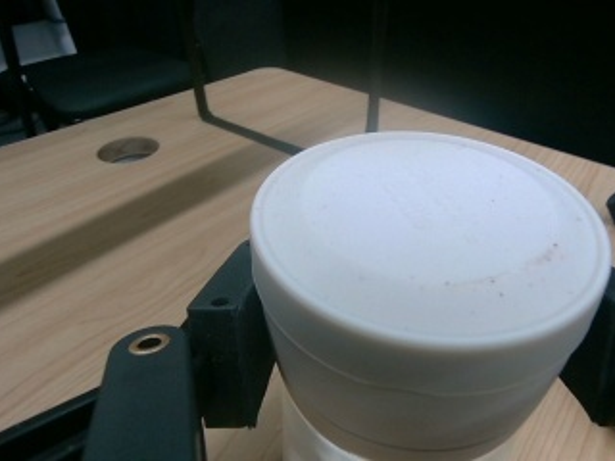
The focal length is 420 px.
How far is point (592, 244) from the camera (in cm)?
7.0
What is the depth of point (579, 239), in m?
0.071
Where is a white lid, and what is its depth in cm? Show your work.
Position in the image: (433, 244)
Edge pixels: (255, 255), (608, 266)
Span in the image = √((608 - 255)² + (266 - 255)²) = 353 px
Actual span ≈ 5.7 cm
Distance from the camera = focal length × actual span / span in the image = 420 × 5.7 / 353 = 6.8 cm
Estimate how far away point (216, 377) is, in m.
0.074
